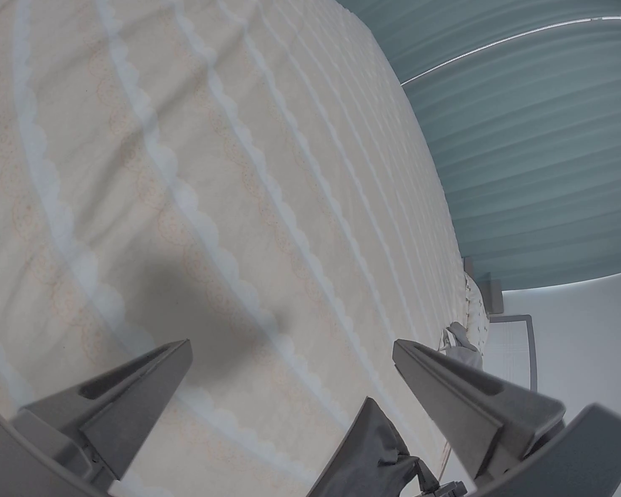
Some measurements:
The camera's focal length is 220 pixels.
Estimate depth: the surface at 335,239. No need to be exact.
Around 0.25 meters.
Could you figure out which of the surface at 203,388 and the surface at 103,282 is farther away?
The surface at 203,388.
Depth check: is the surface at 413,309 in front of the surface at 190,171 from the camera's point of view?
No.
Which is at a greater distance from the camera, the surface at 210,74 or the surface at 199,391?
The surface at 210,74.
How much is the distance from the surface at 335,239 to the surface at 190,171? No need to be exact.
Around 0.17 meters.
